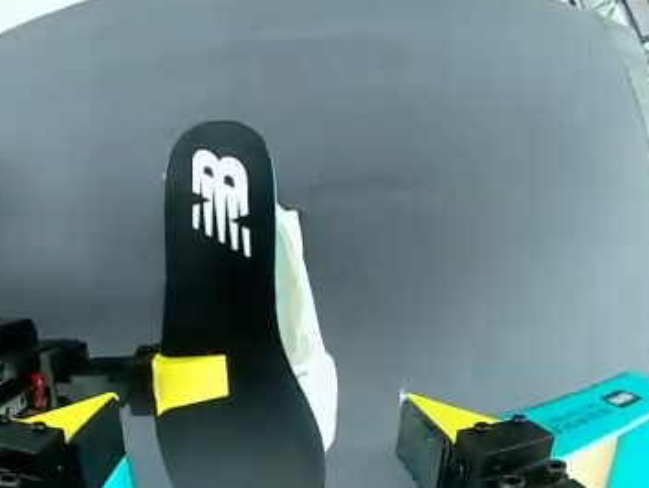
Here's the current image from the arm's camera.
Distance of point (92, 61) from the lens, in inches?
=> 16.6 in.
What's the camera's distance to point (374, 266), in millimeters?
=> 441 mm.
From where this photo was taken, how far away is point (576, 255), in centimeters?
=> 47.6 cm.
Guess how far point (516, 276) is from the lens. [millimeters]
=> 462 mm.
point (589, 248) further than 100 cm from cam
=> No.
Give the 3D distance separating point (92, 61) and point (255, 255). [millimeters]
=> 444 mm.
